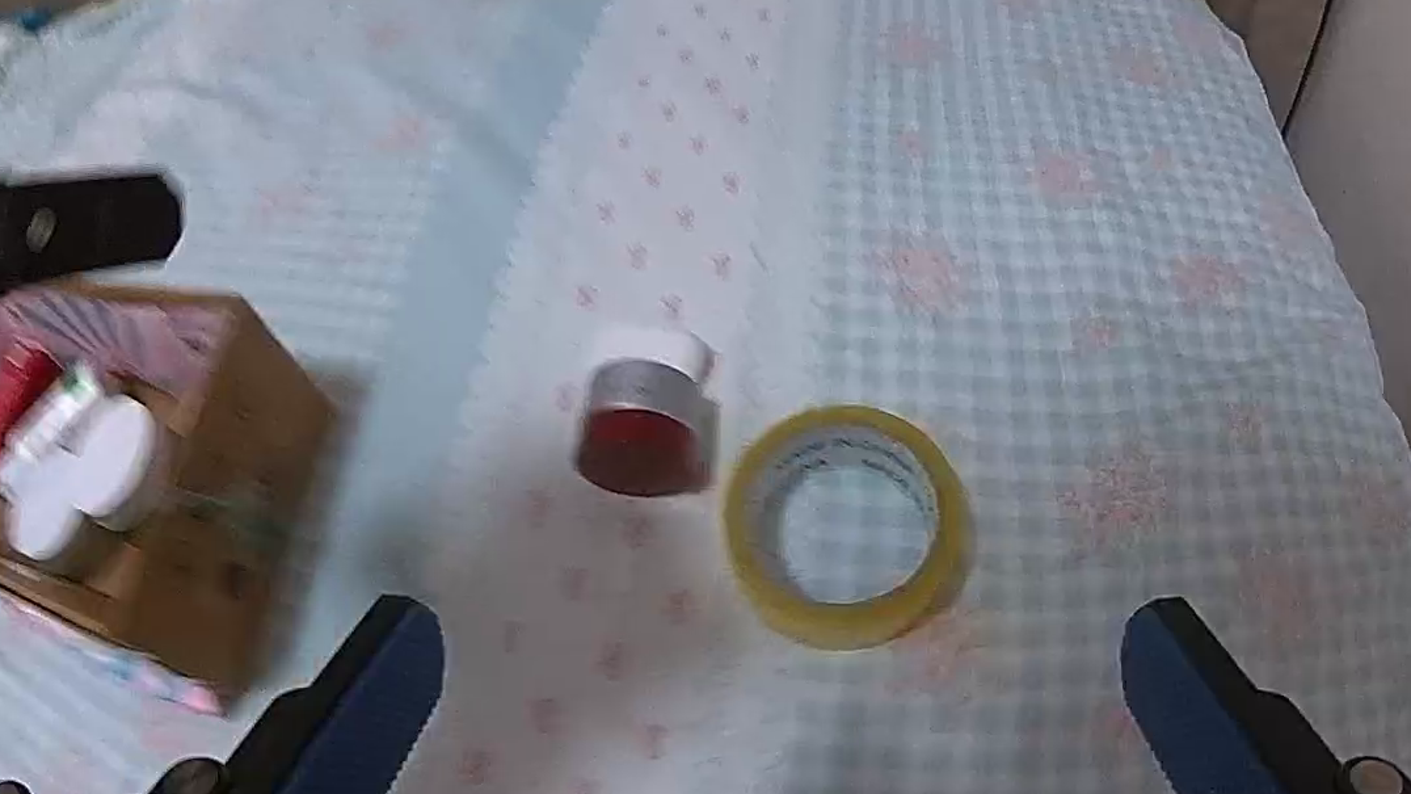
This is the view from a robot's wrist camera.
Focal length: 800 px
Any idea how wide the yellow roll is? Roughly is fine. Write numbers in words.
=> nine centimetres
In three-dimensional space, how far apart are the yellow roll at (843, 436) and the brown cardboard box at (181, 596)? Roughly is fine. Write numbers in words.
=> twenty-eight centimetres
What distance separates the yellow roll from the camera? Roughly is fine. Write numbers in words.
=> thirty-two centimetres
